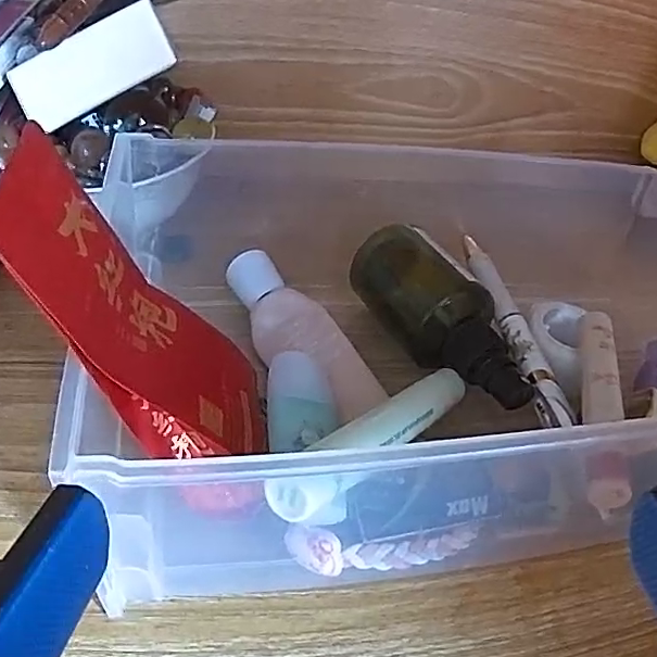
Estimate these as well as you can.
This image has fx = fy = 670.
Say someone nudges the red packet seen at (122, 312) straight away from the middle of the picture. Would it slide right or left?

left

To widen the gap between the pen seen at (507, 312) and the red packet seen at (122, 312), which way in the picture should the pen seen at (507, 312) be slid, right or left?

right

To place a cup beside the dark green bottle seen at (426, 290) on the side away from the pink bottle seen at (301, 328), should it go right or left of the dark green bottle seen at (426, 290) in the image?

right

If the arm drove the camera straight at either of the pink bottle seen at (301, 328) or the red packet seen at (122, 312) at the same speed, which would leave more time to stop before impact?

the pink bottle

Is the part of the white box seen at (95, 62) lost if only the left half of the frame is kept?

no

